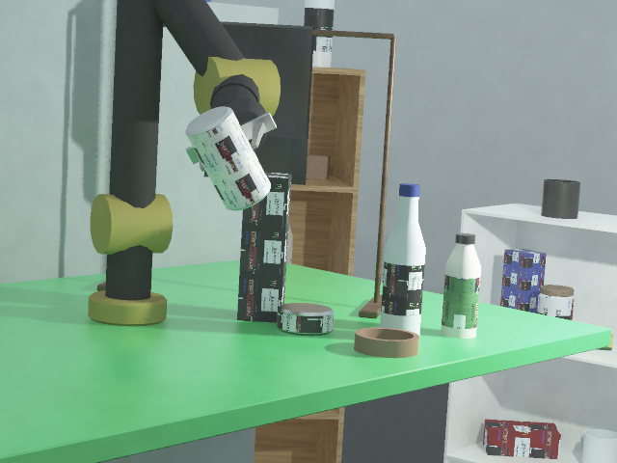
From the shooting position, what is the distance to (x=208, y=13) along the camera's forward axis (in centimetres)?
195.2

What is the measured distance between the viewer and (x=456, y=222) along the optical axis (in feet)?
19.842

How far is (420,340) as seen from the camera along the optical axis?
6.629 ft

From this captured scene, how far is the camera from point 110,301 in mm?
1995

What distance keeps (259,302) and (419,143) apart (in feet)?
13.529

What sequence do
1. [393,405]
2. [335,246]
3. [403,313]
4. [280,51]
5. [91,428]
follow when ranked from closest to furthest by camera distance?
[91,428], [403,313], [280,51], [335,246], [393,405]

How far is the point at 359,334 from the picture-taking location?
191.7 cm

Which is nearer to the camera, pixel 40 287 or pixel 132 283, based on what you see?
pixel 132 283

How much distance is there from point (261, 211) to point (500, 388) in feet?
4.816

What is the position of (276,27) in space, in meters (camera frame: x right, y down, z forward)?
(-0.053, -0.334, 2.218)

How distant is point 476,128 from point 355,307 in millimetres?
3803

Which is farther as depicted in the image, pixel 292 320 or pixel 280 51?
pixel 280 51

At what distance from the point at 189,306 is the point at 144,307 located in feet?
0.620

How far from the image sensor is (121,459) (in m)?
2.531

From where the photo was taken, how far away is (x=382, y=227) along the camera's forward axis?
2.220 meters

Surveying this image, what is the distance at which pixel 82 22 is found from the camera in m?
2.334

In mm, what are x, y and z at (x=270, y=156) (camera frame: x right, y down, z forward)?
(-64, -125, 2262)
